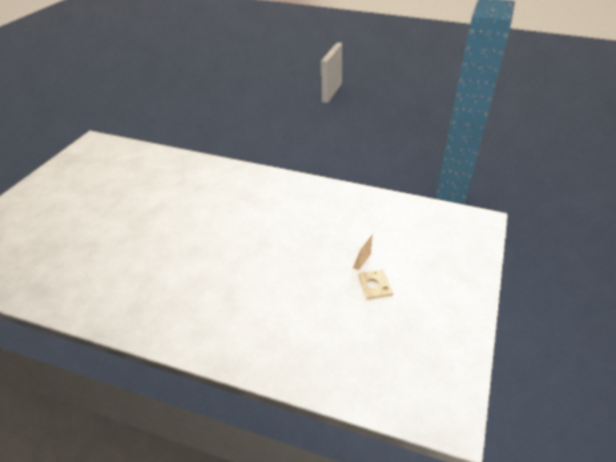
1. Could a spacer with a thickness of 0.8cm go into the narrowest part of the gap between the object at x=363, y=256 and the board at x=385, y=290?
Yep
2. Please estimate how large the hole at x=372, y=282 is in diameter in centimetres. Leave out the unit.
2.6
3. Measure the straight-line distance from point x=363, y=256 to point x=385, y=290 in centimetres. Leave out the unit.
8.9
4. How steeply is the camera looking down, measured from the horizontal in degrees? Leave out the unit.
42
